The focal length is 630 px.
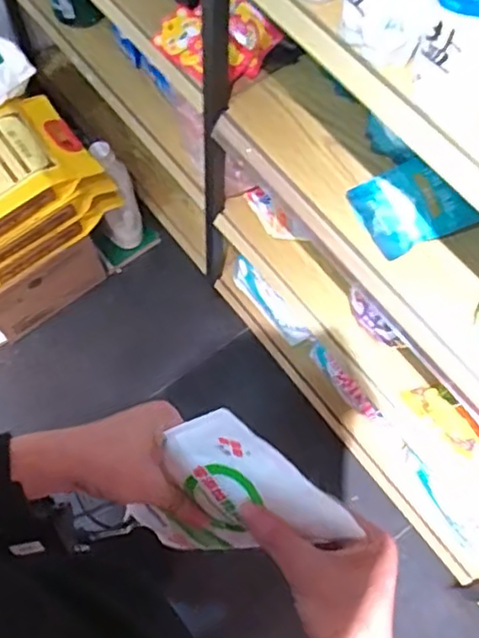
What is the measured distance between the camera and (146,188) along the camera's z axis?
1.673 m

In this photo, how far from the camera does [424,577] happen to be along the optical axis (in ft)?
4.707

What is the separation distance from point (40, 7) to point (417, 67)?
1253 mm

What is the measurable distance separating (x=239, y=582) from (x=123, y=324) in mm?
685

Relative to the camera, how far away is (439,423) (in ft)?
3.658

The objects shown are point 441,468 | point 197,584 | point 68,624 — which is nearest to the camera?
point 68,624

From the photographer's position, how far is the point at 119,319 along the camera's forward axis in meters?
1.648

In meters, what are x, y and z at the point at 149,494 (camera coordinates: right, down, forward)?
(-0.065, 0.126, 0.454)

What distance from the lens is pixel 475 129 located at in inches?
24.81

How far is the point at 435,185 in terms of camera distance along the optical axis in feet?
2.906

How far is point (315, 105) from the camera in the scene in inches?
40.03

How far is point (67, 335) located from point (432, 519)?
972mm

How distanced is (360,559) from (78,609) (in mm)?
240

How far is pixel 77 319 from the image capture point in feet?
5.406

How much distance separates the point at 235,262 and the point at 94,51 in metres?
0.610

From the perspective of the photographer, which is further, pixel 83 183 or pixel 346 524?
pixel 83 183

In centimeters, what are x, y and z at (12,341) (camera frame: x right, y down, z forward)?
(-58.3, 5.7, 158.9)

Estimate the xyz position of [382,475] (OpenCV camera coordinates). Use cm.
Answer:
(30.9, 33.9, 140.9)

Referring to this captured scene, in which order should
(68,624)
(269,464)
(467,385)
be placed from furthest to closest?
(467,385), (68,624), (269,464)

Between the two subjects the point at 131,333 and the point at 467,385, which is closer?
the point at 467,385

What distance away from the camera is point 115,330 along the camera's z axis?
5.382 feet

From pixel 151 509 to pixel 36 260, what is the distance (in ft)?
3.155

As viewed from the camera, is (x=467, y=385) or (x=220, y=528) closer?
(x=220, y=528)
